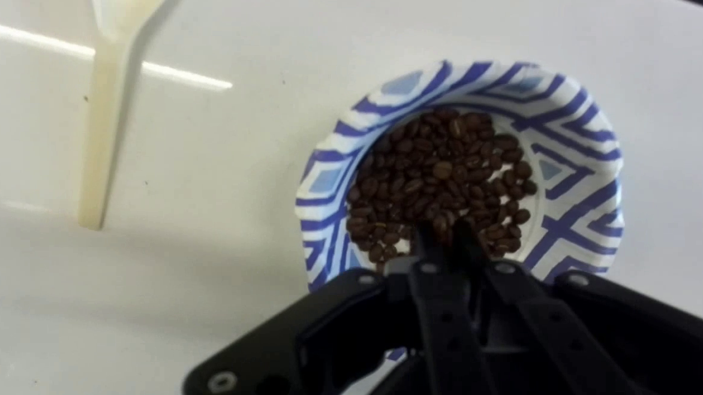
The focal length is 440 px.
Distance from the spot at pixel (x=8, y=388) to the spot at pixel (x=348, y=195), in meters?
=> 0.220 m
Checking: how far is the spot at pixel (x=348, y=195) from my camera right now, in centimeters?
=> 21.4 cm
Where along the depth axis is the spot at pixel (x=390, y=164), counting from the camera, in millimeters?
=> 212 mm
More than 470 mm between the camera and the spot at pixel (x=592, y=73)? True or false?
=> false
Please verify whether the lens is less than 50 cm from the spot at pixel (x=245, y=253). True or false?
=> true
